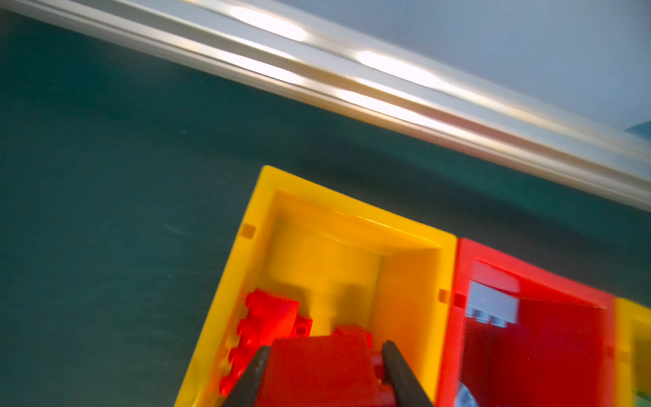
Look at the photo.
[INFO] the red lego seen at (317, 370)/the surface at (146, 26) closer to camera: The red lego seen at (317, 370)
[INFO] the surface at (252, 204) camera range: 118 millimetres
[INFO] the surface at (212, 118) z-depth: 203 millimetres
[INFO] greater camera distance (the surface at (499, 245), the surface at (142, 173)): The surface at (499, 245)
